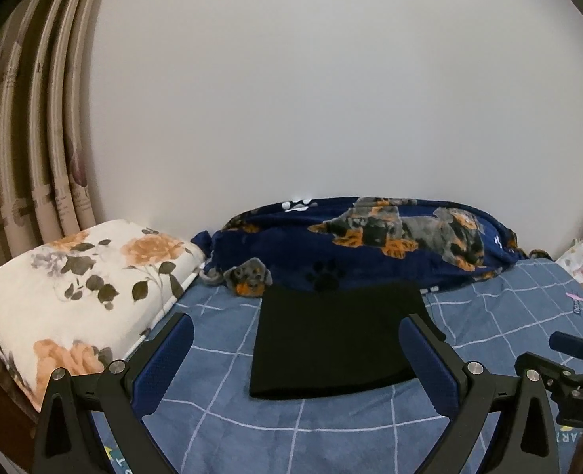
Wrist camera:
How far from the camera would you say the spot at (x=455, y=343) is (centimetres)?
32.1 cm
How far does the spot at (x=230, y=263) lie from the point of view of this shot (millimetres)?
572 mm
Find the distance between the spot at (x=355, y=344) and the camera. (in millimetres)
333 mm
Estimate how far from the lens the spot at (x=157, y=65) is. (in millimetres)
524 mm
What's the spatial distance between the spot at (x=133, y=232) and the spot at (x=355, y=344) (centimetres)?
66.3 cm
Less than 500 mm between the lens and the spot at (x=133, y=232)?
Nope
